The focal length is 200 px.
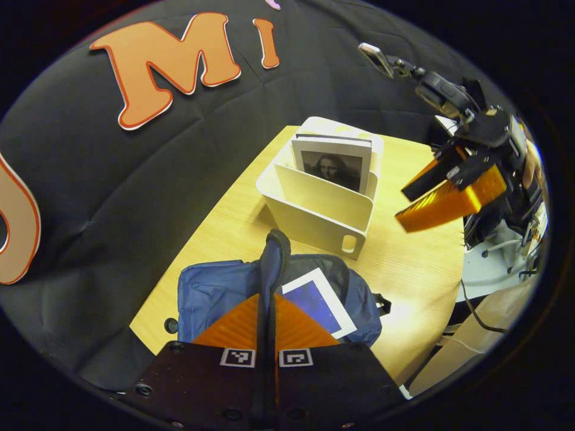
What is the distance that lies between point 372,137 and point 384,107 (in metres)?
0.570

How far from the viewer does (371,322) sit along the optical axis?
0.792 ft

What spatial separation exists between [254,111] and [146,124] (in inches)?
16.06

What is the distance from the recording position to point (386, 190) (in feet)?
1.729

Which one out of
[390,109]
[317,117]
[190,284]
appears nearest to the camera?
[190,284]

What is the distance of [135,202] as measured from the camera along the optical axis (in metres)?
0.290

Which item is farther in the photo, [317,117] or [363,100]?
[363,100]

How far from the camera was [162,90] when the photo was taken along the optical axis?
21.7 cm

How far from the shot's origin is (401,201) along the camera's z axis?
49.4 centimetres

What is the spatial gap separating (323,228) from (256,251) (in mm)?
209

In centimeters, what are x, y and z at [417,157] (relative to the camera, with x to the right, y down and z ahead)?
(51.1, -25.0, 58.5)

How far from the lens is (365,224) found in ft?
1.411

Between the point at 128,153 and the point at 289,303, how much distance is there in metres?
0.354

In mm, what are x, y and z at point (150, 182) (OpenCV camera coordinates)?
(-274, -80, 311)

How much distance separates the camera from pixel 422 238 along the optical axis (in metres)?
0.415

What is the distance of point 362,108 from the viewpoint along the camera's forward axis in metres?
0.847

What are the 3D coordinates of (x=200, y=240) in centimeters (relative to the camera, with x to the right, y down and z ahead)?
(-26.1, 8.8, 52.9)

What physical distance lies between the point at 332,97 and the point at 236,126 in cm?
67.9

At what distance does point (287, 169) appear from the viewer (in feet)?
1.323

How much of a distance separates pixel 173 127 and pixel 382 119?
1.041 meters

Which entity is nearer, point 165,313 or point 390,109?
point 165,313

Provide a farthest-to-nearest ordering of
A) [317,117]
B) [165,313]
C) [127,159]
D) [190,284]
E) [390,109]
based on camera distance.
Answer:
[390,109] > [317,117] > [165,313] > [190,284] > [127,159]

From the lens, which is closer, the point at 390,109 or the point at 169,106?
the point at 169,106
